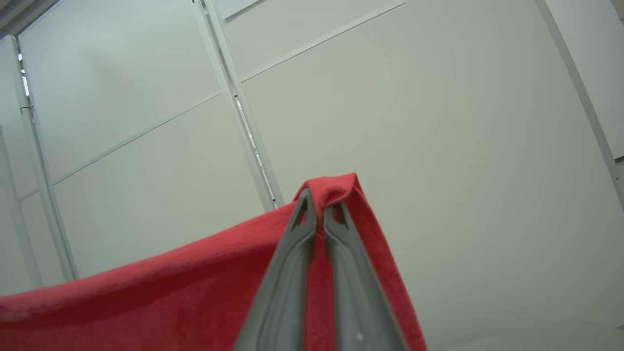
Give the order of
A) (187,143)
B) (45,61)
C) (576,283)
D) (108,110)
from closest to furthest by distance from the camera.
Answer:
(576,283) < (187,143) < (108,110) < (45,61)

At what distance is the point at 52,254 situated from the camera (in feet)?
3.447

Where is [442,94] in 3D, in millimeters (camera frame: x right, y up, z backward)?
(396, 244, -721)

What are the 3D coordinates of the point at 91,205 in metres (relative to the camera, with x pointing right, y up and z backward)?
(-0.973, -0.134, -1.037)

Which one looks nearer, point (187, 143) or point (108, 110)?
point (187, 143)

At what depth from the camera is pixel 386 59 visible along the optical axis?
756 millimetres

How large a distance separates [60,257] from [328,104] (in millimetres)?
1398

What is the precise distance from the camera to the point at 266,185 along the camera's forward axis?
0.850 meters

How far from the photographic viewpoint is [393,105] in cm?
75.4

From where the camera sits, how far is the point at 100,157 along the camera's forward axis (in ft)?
3.368

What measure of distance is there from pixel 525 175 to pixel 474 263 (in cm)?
29.4

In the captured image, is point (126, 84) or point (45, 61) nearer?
point (126, 84)

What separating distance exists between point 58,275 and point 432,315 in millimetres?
1537

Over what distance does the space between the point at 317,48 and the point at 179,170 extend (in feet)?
2.242

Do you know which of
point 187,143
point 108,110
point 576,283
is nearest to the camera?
point 576,283

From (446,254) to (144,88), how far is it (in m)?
1.267

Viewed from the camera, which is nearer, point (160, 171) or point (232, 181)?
point (232, 181)

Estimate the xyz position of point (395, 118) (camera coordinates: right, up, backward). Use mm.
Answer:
(261, 176, -753)

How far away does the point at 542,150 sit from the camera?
0.665 metres

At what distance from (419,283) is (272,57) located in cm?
88.4

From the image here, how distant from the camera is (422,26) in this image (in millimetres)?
731

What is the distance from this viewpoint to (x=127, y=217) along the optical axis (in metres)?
0.990

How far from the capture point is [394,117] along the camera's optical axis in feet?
2.471
